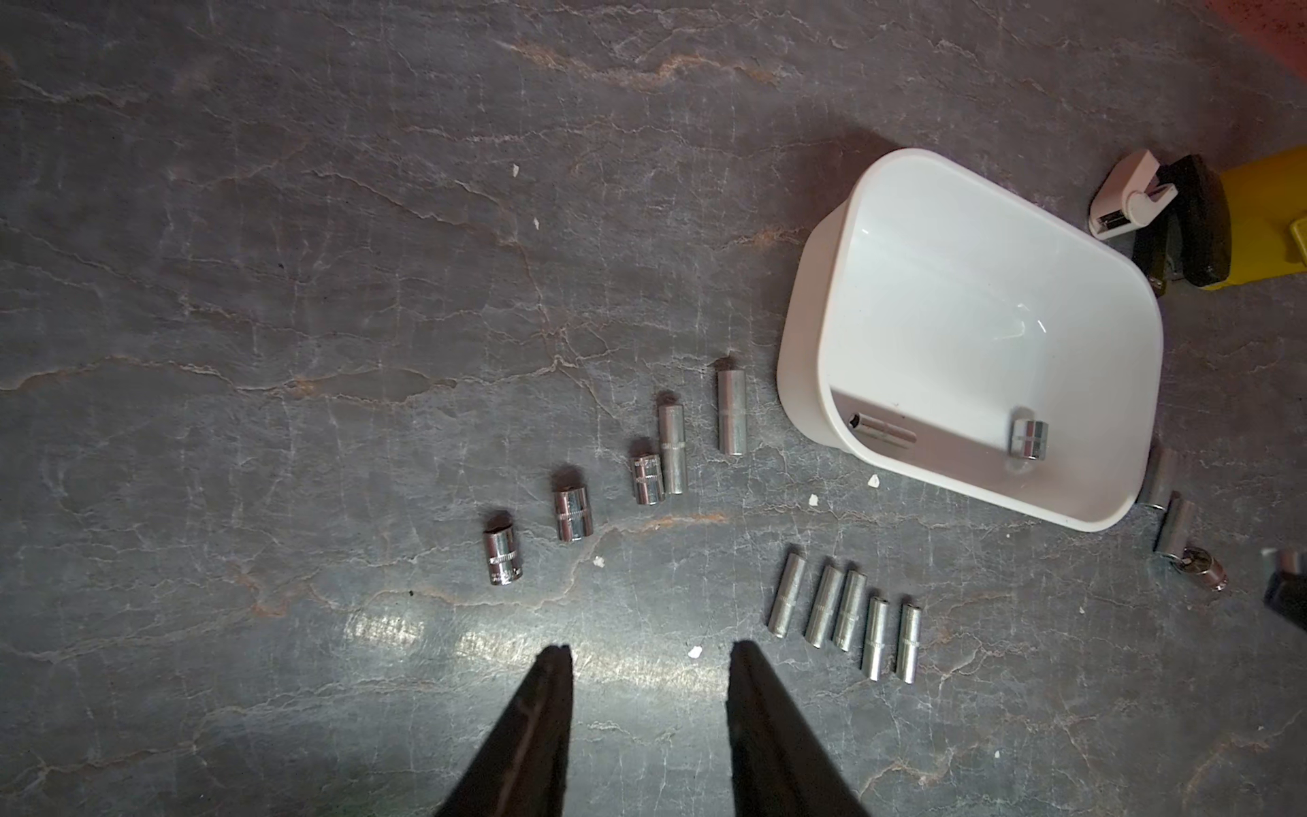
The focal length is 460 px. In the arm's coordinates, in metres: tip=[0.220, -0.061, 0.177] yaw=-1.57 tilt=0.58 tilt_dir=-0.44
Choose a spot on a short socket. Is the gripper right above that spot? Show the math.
Short socket: pixel (569, 500)
Spot straight below the gripper: (571, 521)
Offset right in the image: about -0.001 m
Offset up in the image: about 0.010 m
Image right, in the arm's axes = (cos(yaw), sin(yaw)) = (cos(-1.57), sin(-1.57)) = (0.001, -1.000)
Image up, in the arm's axes = (-sin(yaw), cos(yaw)) = (1.000, 0.001)
Move = offset right * image right + offset up * image up = -0.001 * (0.001, -1.000) + 0.010 * (1.000, 0.001) = (0.010, 0.001) m
New position = tip + move = (0.220, -0.061) + (0.010, 0.001) = (0.230, -0.060) m
Length of the move = sqrt(0.010^2 + 0.001^2) = 0.010 m
Lined up (within 0.02 m)? 0.010 < 0.02, so yes
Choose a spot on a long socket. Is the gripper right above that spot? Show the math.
Long socket: pixel (792, 577)
Spot straight below the gripper: (571, 521)
Offset right in the image: about 0.137 m
Offset up in the image: about -0.041 m
Image right, in the arm's axes = (cos(yaw), sin(yaw)) = (cos(-1.57), sin(-1.57)) = (0.001, -1.000)
Image up, in the arm's axes = (-sin(yaw), cos(yaw)) = (1.000, 0.001)
Move = offset right * image right + offset up * image up = 0.137 * (0.001, -1.000) + (-0.041) * (1.000, 0.001) = (-0.041, -0.137) m
New position = tip + move = (0.220, -0.061) + (-0.041, -0.137) = (0.179, -0.198) m
Length of the move = sqrt((-0.041)^2 + (-0.137)^2) = 0.143 m
Lined up (within 0.02 m)? 0.143 >= 0.02, so no
